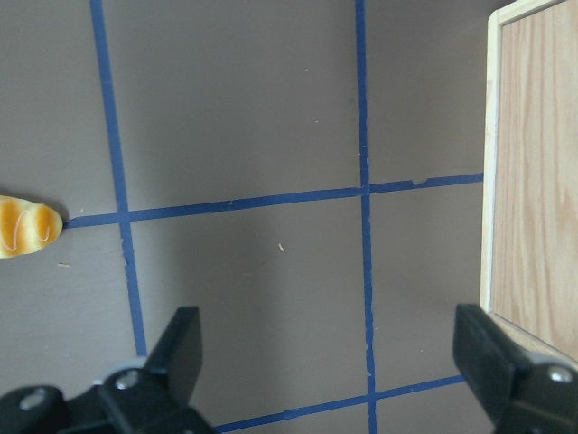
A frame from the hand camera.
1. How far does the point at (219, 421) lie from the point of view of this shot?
The point at (219, 421) appears at a camera distance of 45.1 cm.
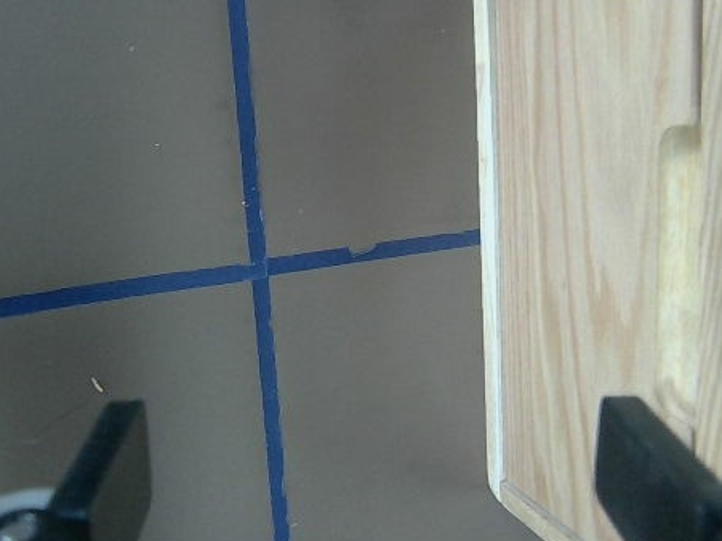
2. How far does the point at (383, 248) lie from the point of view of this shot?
The point at (383, 248) appears at a camera distance of 43.8 cm.
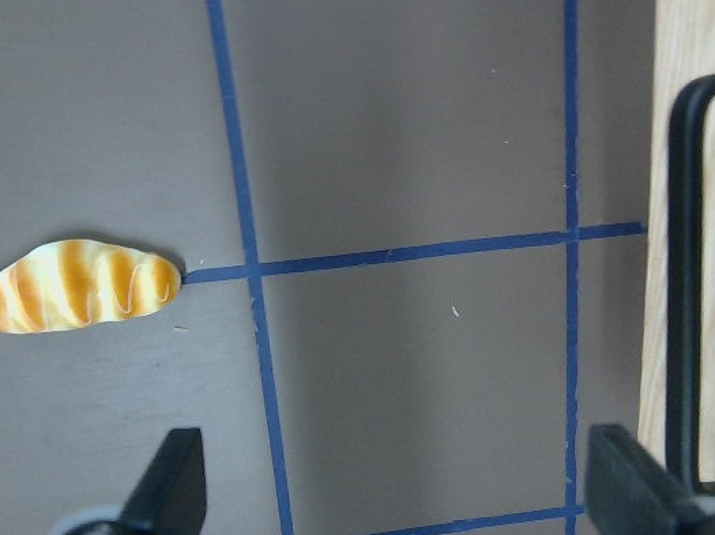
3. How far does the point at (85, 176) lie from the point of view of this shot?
The point at (85, 176) appears at a camera distance of 43.0 cm.
